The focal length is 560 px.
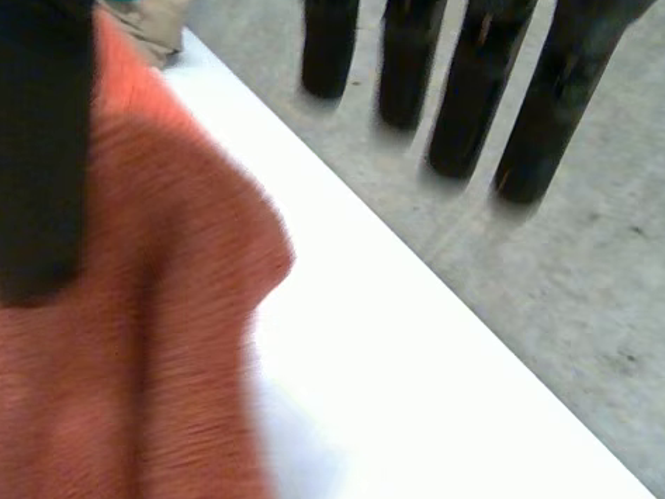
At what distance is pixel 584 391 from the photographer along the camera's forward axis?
0.54 meters

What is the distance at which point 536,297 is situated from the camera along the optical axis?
56.1 centimetres

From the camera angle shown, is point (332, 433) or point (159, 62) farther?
point (159, 62)

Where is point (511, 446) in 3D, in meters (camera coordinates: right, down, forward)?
(0.134, 0.148, 0.416)

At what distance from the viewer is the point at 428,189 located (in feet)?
2.06

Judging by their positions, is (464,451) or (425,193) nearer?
(464,451)

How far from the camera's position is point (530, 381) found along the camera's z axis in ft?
1.78

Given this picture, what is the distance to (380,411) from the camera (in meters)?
0.35

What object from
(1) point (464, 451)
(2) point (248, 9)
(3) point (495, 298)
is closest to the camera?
(1) point (464, 451)

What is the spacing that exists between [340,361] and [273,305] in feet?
0.19

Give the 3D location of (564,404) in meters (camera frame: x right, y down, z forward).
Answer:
(0.229, 0.153, 0.547)

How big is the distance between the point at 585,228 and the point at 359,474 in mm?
357

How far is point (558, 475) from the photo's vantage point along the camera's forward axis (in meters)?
0.42

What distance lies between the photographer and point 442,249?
0.62 m

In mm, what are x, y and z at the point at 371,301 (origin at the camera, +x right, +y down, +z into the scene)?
(33, 44, 469)

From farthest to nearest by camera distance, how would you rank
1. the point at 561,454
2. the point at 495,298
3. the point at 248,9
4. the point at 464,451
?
the point at 248,9 > the point at 495,298 > the point at 561,454 > the point at 464,451

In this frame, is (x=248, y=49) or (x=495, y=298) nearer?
(x=495, y=298)

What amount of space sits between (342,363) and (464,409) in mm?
115

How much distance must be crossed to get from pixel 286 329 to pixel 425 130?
0.35 meters

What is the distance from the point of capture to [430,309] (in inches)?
20.96

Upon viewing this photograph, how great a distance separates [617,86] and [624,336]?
0.23 meters

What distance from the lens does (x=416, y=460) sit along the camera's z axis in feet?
1.10

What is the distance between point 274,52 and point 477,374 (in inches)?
19.68
